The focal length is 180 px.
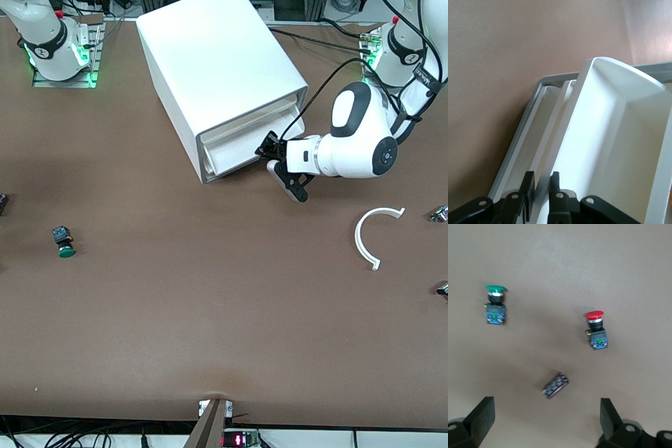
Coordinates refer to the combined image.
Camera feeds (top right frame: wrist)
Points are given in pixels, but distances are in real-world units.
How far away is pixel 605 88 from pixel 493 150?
0.614 feet

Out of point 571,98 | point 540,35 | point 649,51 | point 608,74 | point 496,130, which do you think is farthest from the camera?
point 649,51

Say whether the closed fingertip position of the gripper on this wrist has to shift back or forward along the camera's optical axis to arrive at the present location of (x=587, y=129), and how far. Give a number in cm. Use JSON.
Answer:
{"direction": "forward", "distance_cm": 4.5}

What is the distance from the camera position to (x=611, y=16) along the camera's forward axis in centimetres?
48.0

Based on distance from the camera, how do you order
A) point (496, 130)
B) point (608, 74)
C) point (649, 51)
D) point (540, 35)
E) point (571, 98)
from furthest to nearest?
point (649, 51) → point (540, 35) → point (496, 130) → point (608, 74) → point (571, 98)

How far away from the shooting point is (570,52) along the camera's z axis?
1.245ft

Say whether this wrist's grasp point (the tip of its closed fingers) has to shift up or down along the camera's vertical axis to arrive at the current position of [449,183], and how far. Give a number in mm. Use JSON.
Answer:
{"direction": "down", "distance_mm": 30}

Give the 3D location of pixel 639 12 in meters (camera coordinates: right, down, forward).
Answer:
(0.260, -0.327, 0.604)

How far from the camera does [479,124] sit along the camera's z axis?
25.4 cm

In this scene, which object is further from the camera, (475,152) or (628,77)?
(475,152)

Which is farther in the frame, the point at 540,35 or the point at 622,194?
the point at 540,35

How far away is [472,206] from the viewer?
4.06 inches

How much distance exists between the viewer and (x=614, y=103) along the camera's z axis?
0.223 meters

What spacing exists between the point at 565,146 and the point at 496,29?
0.647 ft

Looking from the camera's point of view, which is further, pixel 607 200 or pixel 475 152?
pixel 475 152

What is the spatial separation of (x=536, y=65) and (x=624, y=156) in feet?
0.672

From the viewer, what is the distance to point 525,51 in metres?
0.299

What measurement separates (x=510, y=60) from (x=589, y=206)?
9.50 inches

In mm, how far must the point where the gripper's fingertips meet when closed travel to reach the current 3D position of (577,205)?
56

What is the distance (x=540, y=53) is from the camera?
32.1cm

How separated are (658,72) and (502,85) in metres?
0.208

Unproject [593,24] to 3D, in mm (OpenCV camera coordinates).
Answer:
(78, -204, 426)

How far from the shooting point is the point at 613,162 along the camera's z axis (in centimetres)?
21.9

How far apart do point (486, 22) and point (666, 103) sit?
0.825ft

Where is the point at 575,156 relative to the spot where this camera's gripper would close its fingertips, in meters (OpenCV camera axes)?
(0.033, -0.015, 0.035)

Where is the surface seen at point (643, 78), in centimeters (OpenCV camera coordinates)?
(8.5, -3.4, 18.6)

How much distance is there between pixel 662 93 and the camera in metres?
0.192
